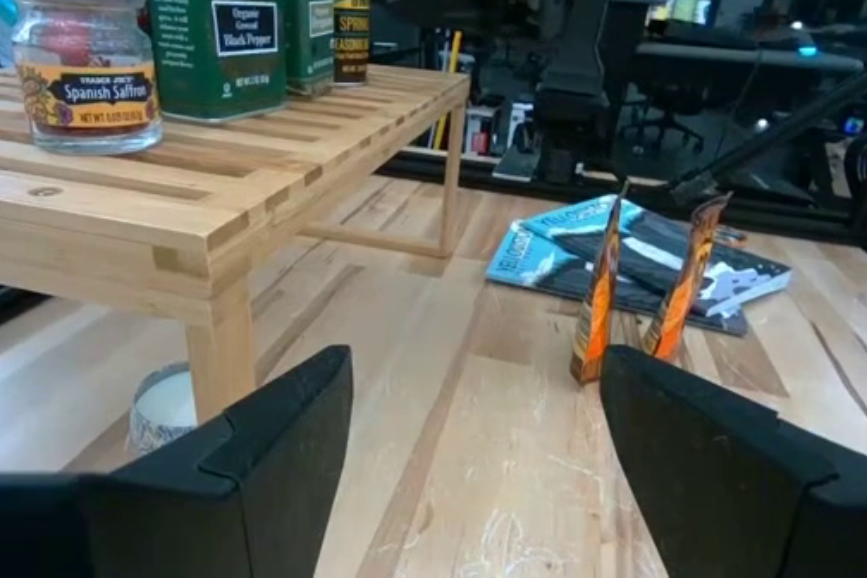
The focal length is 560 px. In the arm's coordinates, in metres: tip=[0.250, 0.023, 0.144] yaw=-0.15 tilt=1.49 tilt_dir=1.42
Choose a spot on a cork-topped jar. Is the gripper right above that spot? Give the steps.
Cork-topped jar: pixel (78, 38)
Going straight down, the gripper lands: below the picture
Offset right in the picture ≈ -0.120 m
Offset up in the picture ≈ 0.096 m
Picture right, in the arm's axes = (cos(yaw), sin(yaw)) = (cos(-0.15), sin(-0.15)) = (0.989, -0.149)
Picture up, in the arm's axes = (-sin(yaw), cos(yaw)) = (0.149, 0.989)
Move = offset right × picture right + offset up × picture up = -0.120 × (0.989, -0.149) + 0.096 × (0.149, 0.989) = (-0.104, 0.113) m
New position = tip + move = (0.250, 0.023) + (-0.104, 0.113) = (0.146, 0.136) m
Distance to move = √((-0.104)² + 0.113²) = 0.154 m
Lined up (within 0.02 m)? 0.154 ≥ 0.02, so no
